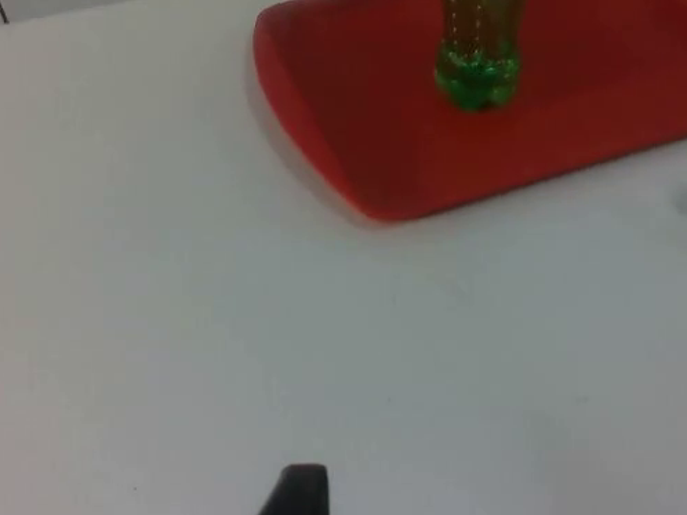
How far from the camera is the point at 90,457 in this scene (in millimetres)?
441

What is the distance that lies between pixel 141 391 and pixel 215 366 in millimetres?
42

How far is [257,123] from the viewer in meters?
0.61

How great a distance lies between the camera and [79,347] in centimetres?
48.9

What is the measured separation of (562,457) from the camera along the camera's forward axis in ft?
1.41

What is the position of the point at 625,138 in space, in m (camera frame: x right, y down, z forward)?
(0.192, -0.081, 0.582)

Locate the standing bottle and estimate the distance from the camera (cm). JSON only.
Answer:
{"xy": [480, 25], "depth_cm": 55.9}

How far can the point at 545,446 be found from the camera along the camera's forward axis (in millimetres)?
435

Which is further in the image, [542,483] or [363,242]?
[363,242]

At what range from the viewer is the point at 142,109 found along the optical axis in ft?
2.07

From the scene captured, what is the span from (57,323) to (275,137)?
0.661 feet

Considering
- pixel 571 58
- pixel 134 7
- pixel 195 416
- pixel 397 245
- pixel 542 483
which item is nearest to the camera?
pixel 542 483

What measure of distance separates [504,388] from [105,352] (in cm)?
22.6

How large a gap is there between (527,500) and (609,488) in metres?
0.04

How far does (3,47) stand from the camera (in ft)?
2.25

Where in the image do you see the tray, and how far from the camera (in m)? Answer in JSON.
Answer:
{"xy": [360, 108], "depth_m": 0.616}

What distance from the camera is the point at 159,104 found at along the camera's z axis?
633mm

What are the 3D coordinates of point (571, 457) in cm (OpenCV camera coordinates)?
(11.7, 10.2, 43.0)

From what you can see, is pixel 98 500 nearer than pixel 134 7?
Yes
